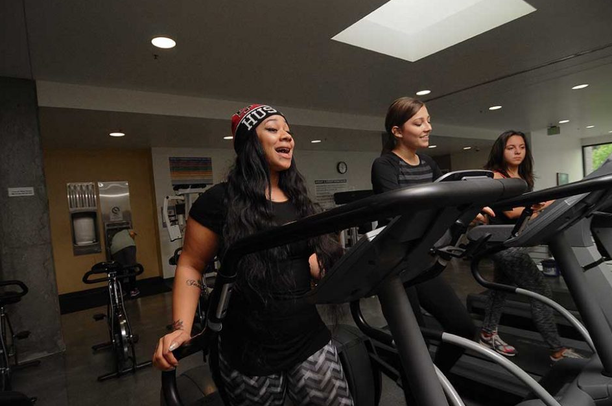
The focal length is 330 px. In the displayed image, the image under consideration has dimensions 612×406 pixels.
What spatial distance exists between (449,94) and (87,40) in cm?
474

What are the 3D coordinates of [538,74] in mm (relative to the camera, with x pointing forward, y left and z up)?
(4620, -3147, 1732)

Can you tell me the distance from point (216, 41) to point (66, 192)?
183 inches

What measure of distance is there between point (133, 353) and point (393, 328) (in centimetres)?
299

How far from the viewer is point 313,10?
262 cm

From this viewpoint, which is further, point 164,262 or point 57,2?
point 164,262

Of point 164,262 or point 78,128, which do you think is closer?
point 78,128

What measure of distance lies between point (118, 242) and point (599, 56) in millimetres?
7436

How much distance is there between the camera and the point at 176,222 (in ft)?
14.9

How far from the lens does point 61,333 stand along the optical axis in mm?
3439

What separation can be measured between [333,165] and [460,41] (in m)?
5.32

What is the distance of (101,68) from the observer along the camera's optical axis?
3.27 metres

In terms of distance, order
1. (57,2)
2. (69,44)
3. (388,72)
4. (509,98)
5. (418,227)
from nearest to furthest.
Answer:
(418,227), (57,2), (69,44), (388,72), (509,98)

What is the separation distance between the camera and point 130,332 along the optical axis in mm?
3036

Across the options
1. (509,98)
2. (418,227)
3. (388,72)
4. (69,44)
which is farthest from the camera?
(509,98)

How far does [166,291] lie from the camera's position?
19.3 feet

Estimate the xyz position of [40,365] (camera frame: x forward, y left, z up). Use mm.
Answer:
(3134, 2540, -1554)

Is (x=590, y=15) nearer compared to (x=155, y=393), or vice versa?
(x=155, y=393)

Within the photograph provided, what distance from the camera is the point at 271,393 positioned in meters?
1.02

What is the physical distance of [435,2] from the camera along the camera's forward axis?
3586 mm

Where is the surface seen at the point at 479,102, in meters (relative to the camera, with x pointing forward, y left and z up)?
(5.93, -3.03, 1.75)

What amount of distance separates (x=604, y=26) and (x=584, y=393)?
3680 mm

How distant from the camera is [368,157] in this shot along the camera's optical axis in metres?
9.31
